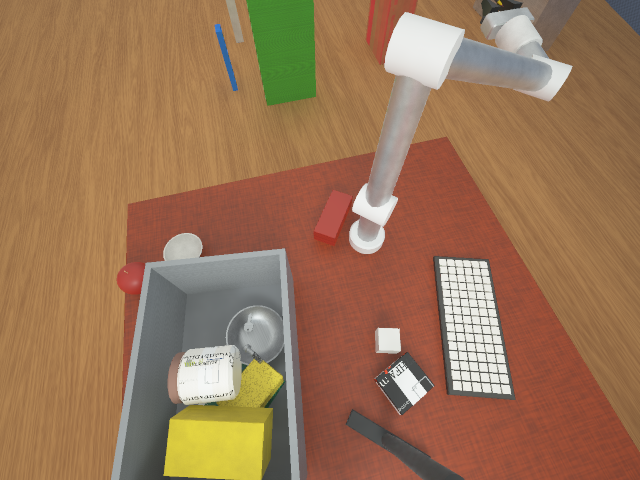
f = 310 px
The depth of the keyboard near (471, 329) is 65.7 centimetres.
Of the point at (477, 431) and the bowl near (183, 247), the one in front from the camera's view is the point at (477, 431).
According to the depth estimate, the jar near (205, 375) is 48.4 centimetres from the camera.
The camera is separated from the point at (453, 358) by 63.1 centimetres.
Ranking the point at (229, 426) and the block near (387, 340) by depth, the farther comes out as the block near (387, 340).
